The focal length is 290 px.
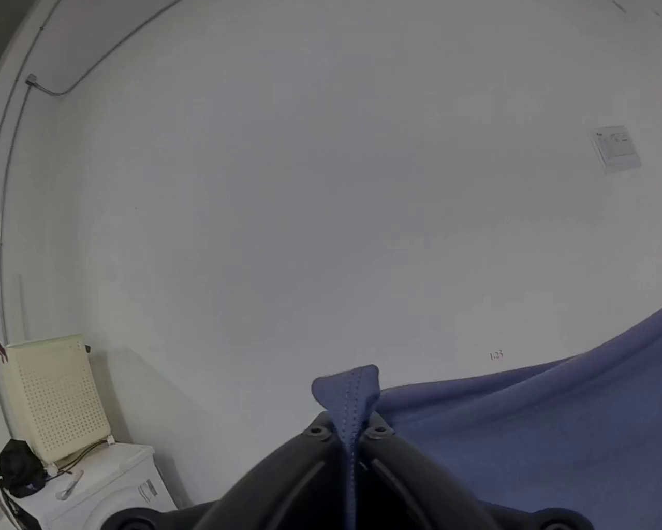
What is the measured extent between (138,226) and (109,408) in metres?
0.916

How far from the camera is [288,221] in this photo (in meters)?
0.904

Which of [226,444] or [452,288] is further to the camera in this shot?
[226,444]

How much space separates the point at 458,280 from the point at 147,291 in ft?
3.686

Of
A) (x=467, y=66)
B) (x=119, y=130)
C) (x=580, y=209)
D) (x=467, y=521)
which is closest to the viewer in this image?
(x=467, y=521)

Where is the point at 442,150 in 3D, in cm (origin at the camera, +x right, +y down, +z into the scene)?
(33.1, -34.9, 80.8)

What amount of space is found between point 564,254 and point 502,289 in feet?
0.787

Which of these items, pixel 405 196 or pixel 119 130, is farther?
pixel 119 130

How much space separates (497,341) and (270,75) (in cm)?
119.2

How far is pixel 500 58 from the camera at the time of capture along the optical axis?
0.770 meters

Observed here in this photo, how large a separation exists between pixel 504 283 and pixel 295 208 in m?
0.661

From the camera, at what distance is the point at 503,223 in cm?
75.6

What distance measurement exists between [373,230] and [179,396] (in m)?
0.939

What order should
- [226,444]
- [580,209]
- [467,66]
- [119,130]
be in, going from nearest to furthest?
[580,209] < [467,66] < [226,444] < [119,130]

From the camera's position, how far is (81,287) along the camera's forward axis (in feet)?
3.814

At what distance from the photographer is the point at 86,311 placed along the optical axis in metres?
1.142

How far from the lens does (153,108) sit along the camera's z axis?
110.5 cm

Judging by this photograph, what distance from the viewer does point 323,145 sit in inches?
35.15

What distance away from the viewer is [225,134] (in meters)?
0.985

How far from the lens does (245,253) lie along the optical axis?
0.932m

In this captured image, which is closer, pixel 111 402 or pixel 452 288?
pixel 452 288

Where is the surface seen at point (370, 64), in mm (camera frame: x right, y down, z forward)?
(129, -701, 875)

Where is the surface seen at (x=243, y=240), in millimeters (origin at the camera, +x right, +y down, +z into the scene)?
(-285, -83, 937)
